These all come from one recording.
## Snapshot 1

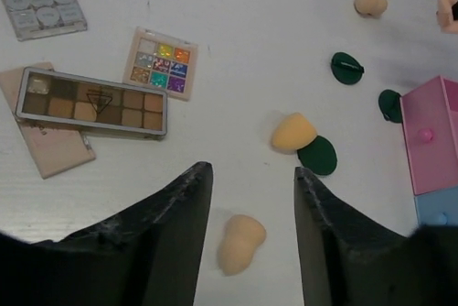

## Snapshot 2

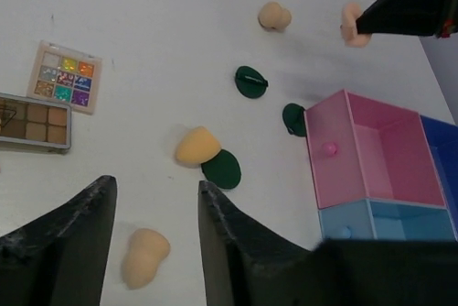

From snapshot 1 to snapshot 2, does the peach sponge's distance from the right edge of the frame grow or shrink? Grow
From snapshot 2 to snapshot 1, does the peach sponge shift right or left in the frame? Right
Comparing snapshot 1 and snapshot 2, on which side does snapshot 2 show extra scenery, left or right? Right
